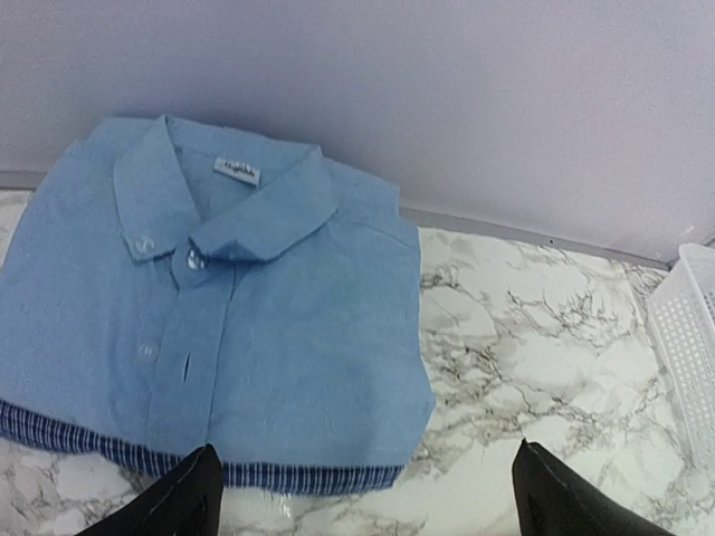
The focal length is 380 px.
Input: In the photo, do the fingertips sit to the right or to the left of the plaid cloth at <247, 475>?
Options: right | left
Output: right
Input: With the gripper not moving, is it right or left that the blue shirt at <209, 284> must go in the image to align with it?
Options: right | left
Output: right
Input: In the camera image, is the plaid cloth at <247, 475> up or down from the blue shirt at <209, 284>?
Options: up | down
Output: down
